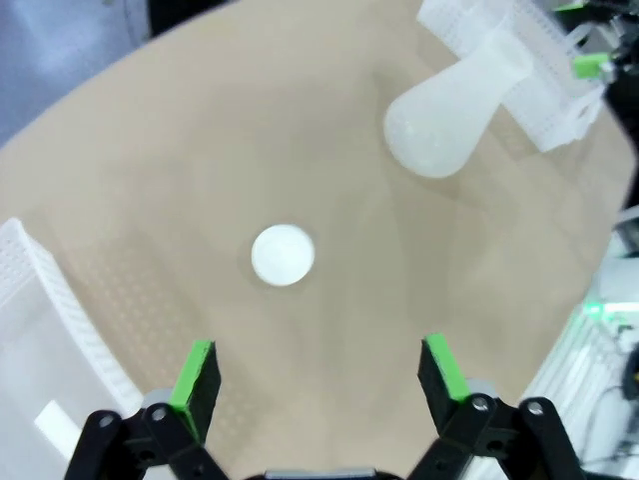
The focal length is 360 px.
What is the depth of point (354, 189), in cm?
35.5
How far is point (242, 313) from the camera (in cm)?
30.5
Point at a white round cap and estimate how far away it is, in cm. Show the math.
Position in the image: (283, 254)
Edge pixels: (252, 255), (314, 255)
Apparent size = 314 − 252 = 62 px
Physical size ≈ 5.5 cm
Depth = focal length × physical size ÷ apparent size = 360 × 5.5 ÷ 62 = 31.9 cm
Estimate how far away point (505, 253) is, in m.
0.384
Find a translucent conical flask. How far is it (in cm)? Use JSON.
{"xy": [435, 124], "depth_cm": 32.3}
